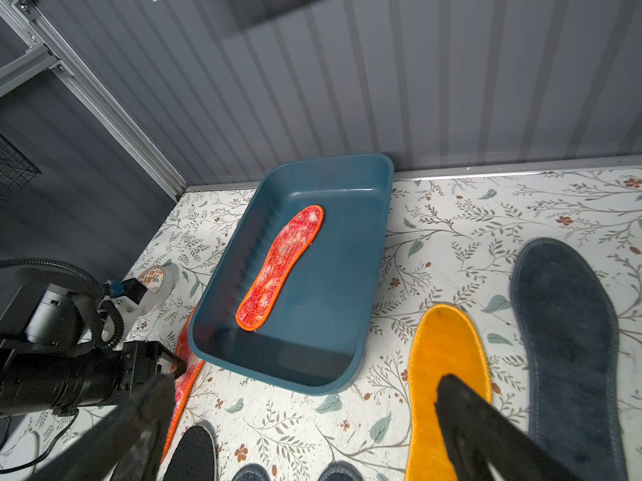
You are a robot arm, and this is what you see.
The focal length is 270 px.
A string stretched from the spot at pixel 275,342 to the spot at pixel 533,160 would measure 18.3 inches.
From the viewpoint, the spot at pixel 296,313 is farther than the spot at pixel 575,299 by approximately 3.8 inches.
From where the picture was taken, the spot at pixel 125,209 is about 26.5 inches away.
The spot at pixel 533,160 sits 16.9 inches from the camera.
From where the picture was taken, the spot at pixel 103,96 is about 23.3 inches away.
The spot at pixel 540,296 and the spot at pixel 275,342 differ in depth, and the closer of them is the spot at pixel 540,296.
